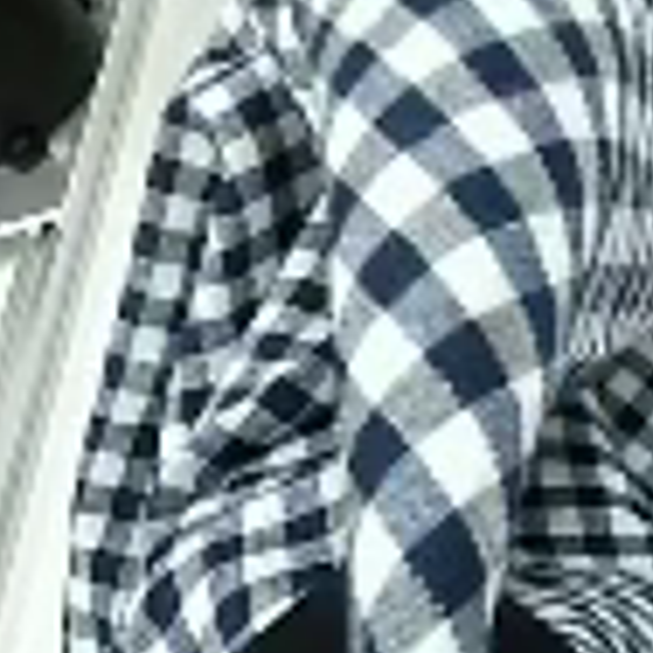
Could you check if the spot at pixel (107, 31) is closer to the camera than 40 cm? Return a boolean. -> False
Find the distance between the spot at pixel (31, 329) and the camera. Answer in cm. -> Its depth is about 65.1 cm.
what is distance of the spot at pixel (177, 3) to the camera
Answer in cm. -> It's 79.9 cm away.
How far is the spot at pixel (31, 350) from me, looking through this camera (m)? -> Roughly 0.638 m from the viewpoint.
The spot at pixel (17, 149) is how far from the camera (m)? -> Roughly 0.712 m from the viewpoint.
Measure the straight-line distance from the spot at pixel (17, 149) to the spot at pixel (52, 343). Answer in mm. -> About 114 mm.
